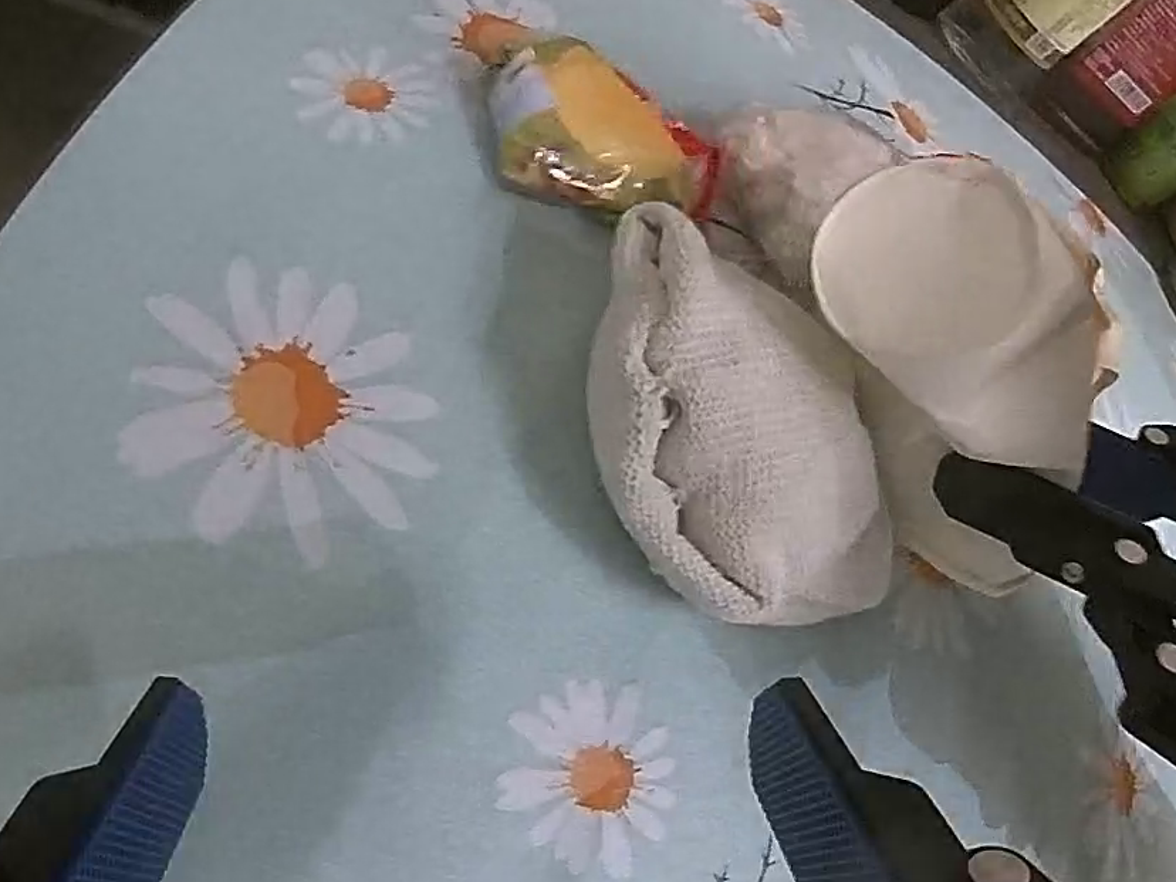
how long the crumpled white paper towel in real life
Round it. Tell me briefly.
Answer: It comes to about 4 inches.
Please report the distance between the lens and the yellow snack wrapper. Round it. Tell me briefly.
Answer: Approximately 8 inches.
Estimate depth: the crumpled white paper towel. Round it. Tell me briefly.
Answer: Close to 6 inches.
